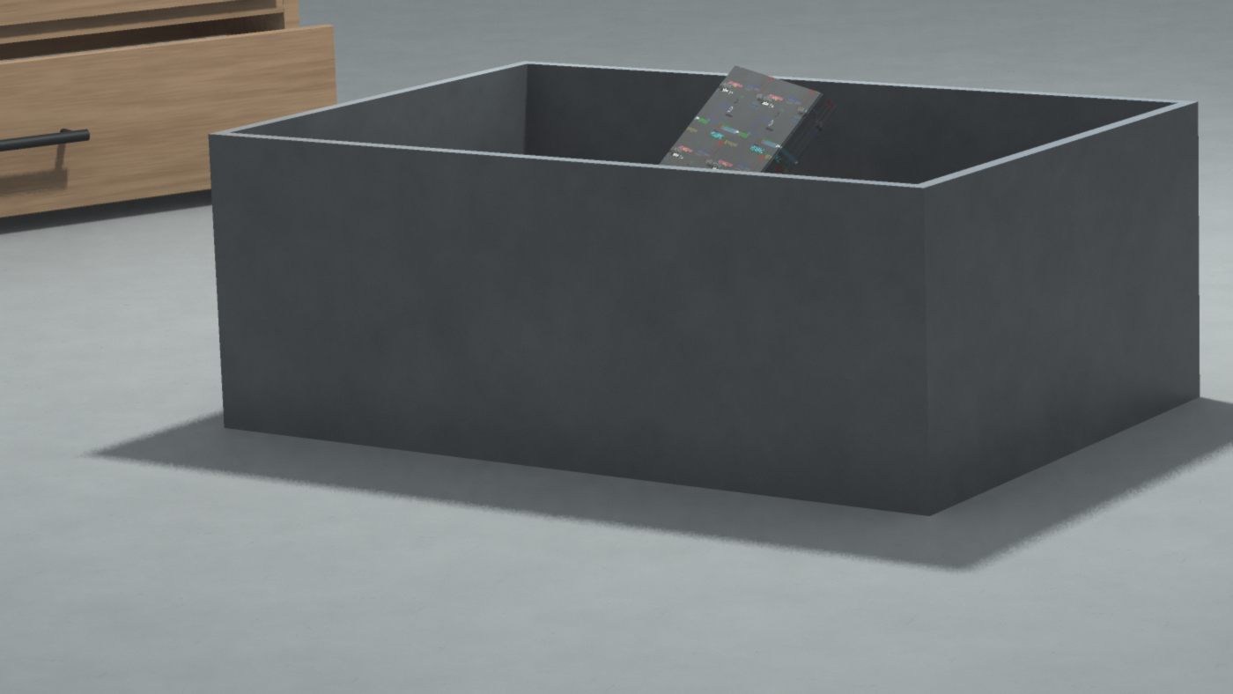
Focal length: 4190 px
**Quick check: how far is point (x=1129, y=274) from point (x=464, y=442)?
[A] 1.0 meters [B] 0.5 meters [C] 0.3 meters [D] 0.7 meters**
[B] 0.5 meters

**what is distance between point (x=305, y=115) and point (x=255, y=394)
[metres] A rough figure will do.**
0.2 meters

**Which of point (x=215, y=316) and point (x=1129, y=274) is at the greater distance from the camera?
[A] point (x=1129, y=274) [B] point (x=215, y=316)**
[B] point (x=215, y=316)

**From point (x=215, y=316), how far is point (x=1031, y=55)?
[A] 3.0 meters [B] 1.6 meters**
[B] 1.6 meters

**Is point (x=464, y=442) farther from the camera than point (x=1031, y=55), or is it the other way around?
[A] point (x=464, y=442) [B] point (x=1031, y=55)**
[B] point (x=1031, y=55)

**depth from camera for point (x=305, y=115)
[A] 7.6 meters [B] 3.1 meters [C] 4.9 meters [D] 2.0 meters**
[B] 3.1 meters

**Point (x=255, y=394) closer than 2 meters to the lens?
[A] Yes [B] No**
[B] No

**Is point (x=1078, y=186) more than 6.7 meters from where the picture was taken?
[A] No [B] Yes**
[A] No

